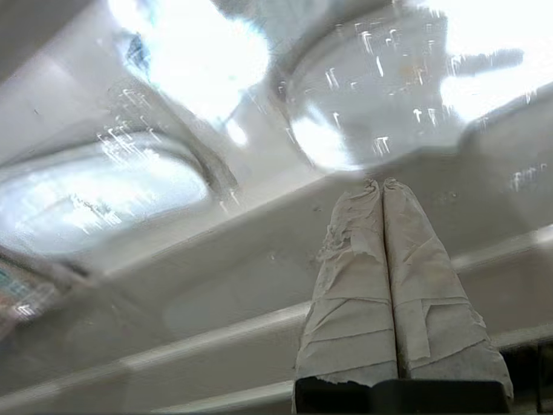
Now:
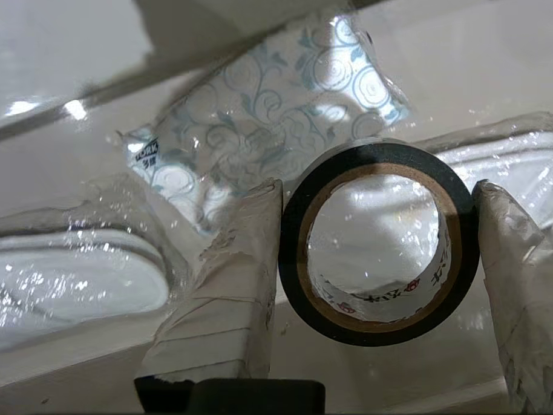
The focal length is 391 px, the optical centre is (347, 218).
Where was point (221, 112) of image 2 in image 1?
moved
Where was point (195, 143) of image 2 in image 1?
moved
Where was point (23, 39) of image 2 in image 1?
out of view
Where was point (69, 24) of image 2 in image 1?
out of view
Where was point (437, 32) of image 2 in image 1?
out of view
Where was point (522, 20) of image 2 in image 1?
out of view
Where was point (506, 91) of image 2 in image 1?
out of view
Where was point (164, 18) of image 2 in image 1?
out of view
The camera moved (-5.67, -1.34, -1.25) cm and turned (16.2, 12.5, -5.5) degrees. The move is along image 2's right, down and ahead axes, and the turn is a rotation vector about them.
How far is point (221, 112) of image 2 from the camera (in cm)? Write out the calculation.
Same point in image 1: it moved, so can't triangulate
Estimated depth ≈ 25.0 cm
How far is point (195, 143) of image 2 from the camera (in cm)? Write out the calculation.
Same point in image 1: it moved, so can't triangulate
Estimated depth ≈ 25.6 cm
